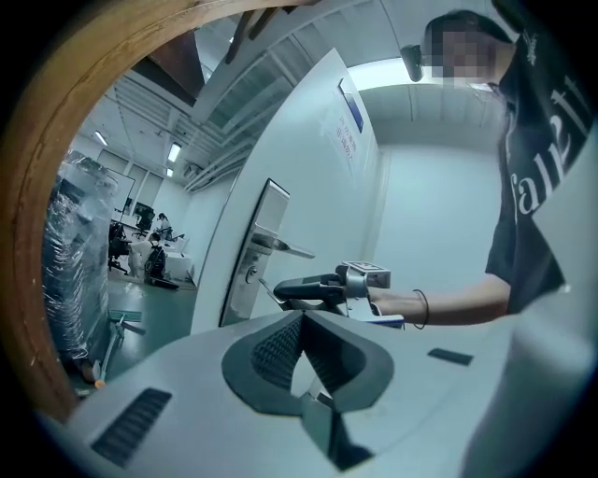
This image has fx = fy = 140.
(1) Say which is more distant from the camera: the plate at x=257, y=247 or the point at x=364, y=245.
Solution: The point at x=364, y=245, by depth.
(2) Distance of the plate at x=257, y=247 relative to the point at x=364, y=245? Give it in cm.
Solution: Around 79.4cm.
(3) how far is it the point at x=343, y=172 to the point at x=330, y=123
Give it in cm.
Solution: Best guess: 19.6cm.
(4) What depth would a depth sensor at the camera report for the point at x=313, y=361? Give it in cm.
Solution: Roughly 8.7cm from the viewpoint.
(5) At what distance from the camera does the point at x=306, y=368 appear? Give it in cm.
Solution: 55.7cm, roughly.
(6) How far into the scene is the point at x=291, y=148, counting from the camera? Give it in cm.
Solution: Depth: 32.3cm.
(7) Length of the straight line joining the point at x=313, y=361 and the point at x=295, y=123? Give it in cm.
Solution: Close to 46.4cm.
